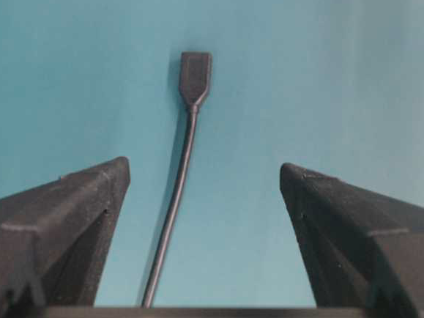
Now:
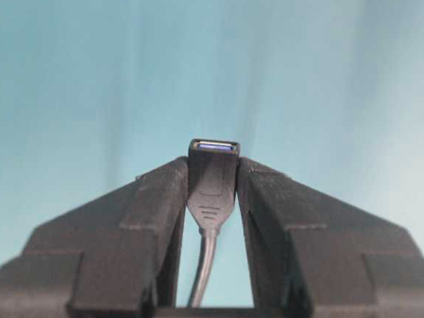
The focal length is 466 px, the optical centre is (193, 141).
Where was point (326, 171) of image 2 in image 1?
[360, 147]
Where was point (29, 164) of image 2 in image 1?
[88, 135]
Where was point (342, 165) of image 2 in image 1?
[375, 141]
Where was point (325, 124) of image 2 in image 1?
[356, 103]
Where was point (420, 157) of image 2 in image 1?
out of view
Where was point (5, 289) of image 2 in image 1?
on the gripper
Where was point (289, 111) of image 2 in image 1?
[323, 90]
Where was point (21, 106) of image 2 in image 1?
[86, 83]
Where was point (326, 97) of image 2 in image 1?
[355, 78]
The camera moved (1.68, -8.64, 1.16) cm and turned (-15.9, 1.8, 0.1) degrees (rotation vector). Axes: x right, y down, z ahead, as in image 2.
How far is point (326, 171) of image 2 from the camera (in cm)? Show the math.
Same point in image 1: (360, 147)
Lens distortion: small
With the camera's turn undone = (360, 147) rotated by (15.9, -1.8, -0.1) degrees = (349, 15)
Shift in y = 15 − 171 = -156 px
Pixels from centre = 15 − 141 = -126 px
Depth = (focal length × move down − pixels from centre × move ahead) / shift = (466 × (-8.64) − (-126) × 1.16) / (-156) = (-4026.24 − (-146.16)) / (-156) = -3880.08 / (-156) = 24.9 cm
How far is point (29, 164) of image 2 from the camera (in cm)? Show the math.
Same point in image 1: (88, 135)
Lens distortion: small
With the camera's turn undone = (88, 135) rotated by (15.9, -1.8, -0.1) degrees = (67, 1)
Shift in y = 1 − 164 = -163 px
Pixels from centre = 1 − 141 = -140 px
Depth = (focal length × move down − pixels from centre × move ahead) / shift = (466 × (-8.64) − (-140) × 1.16) / (-163) = (-4026.24 − (-162.4)) / (-163) = -3863.84 / (-163) = 23.7 cm
